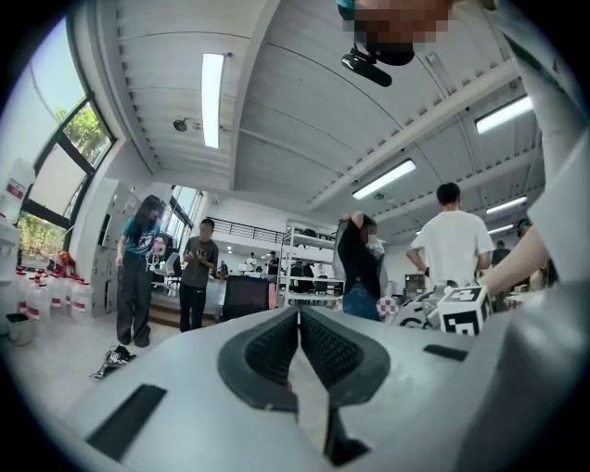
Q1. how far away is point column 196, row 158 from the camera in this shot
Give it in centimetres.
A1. roughly 209.3 cm

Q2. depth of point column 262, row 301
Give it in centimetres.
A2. roughly 142.1 cm

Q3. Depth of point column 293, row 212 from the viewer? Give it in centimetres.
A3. roughly 352.1 cm

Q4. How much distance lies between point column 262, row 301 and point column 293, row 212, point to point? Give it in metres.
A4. roughly 2.497 m

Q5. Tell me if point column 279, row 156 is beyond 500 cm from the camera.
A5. no

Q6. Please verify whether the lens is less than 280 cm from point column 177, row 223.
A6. no

